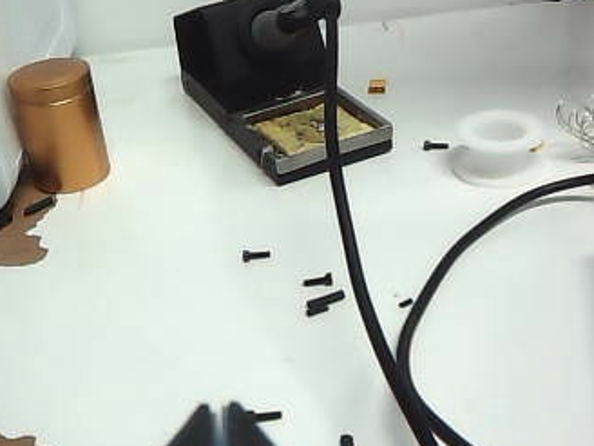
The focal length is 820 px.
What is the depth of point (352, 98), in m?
0.486
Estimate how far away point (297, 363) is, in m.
0.327
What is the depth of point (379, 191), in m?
0.429
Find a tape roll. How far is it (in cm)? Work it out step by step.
Location: (493, 155)
Endpoints: (458, 144), (533, 151)
Size in the image = sqrt((533 - 458)**2 + (151 - 144)**2) = 75 px
Real size ~ 3.7 cm
Depth = focal length * real size / size in the image = 820 * 3.7 / 75 = 40.5 cm
